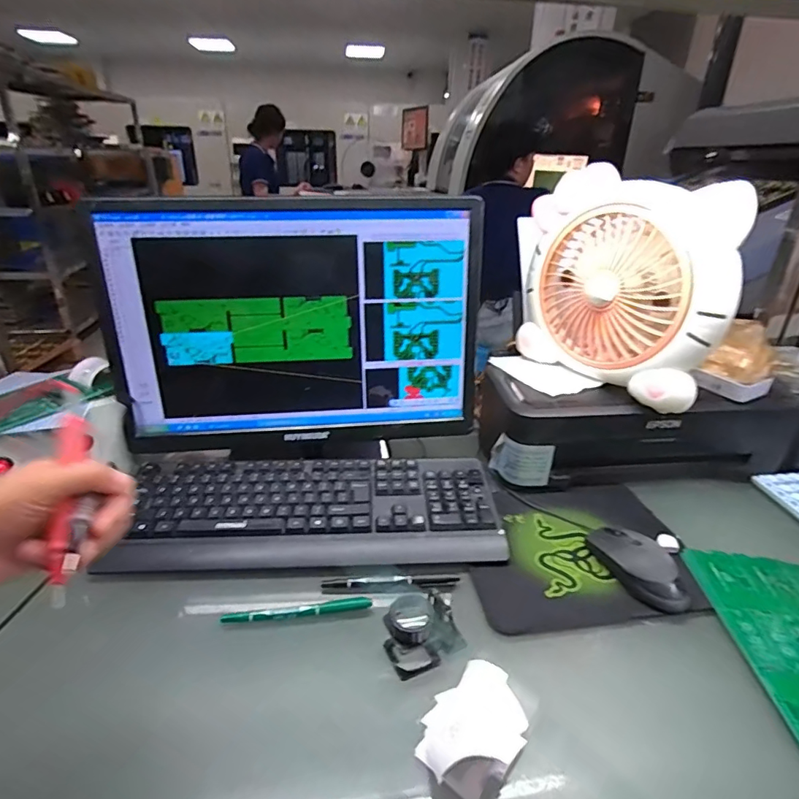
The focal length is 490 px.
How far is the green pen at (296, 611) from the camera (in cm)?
47.6
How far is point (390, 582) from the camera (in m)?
0.504
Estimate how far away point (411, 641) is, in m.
0.407
